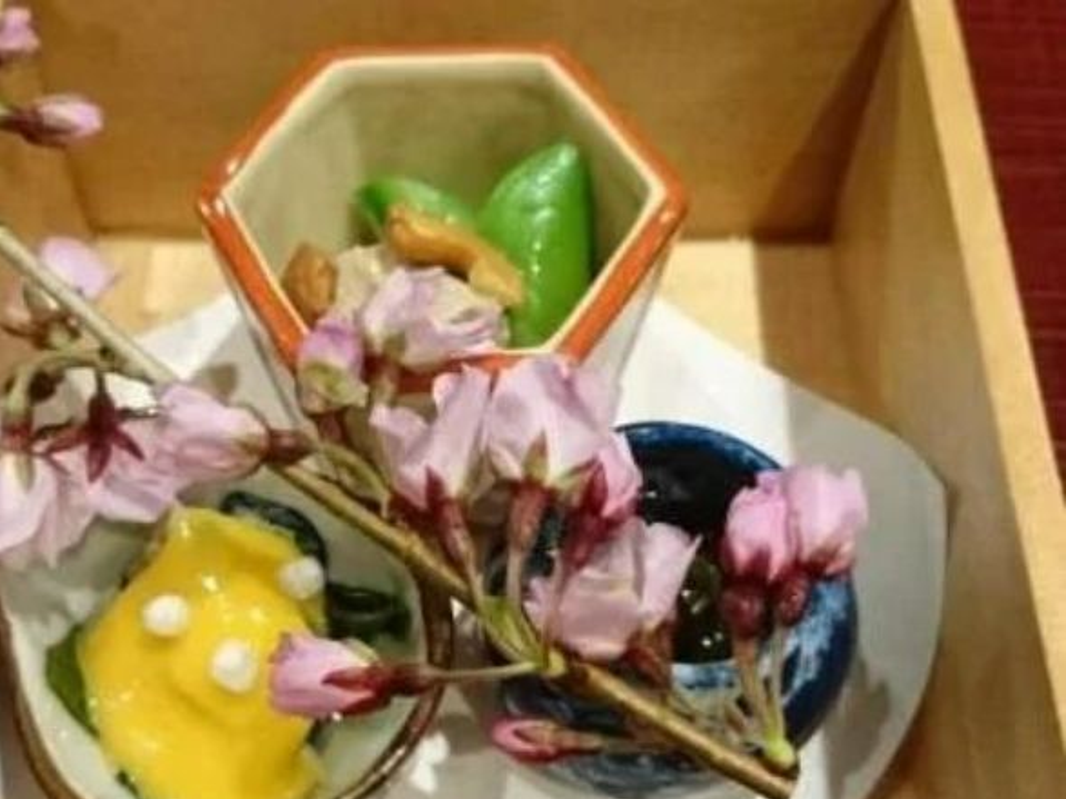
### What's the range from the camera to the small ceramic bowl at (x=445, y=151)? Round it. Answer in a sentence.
Measured from the camera, the small ceramic bowl at (x=445, y=151) is 0.45 meters away.

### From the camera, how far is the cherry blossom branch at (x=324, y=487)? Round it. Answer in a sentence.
Measured from the camera, the cherry blossom branch at (x=324, y=487) is 0.37 meters away.

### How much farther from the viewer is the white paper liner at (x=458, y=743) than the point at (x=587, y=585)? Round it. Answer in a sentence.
The difference in camera distance, the white paper liner at (x=458, y=743) minus the point at (x=587, y=585), is 0.07 meters.

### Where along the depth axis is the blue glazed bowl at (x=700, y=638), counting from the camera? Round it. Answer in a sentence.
The distance between the lens and the blue glazed bowl at (x=700, y=638) is 0.39 meters.

